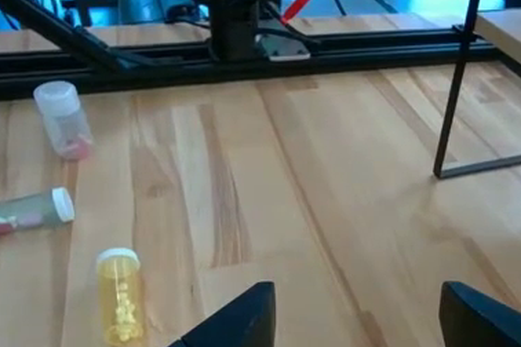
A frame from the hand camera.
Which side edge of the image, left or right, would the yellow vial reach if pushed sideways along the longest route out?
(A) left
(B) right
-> B
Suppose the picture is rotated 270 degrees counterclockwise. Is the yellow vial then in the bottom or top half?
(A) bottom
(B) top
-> B
